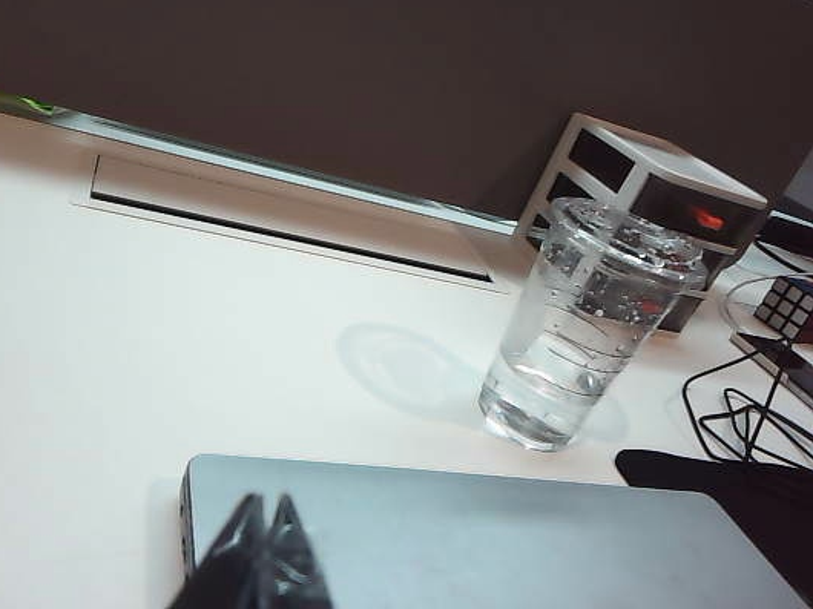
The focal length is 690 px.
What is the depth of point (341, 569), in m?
0.28
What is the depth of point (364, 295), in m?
0.55
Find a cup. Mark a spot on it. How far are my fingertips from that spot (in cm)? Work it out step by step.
Where the fingertips would meet: pixel (268, 521), depth ≈ 9.5 cm
Cup: pixel (611, 270), depth ≈ 38.3 cm
Ahead = object depth - fingertip depth = 38.3 - 9.5 = 28.8 cm
Right of the fingertips ≈ 16.0 cm
Down from the fingertips ≈ -2.3 cm
Distance = √(ahead² + right² + down²) = √(28.8² + 16.0² + (-2.3)²) = 33.0 cm
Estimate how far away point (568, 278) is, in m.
0.40
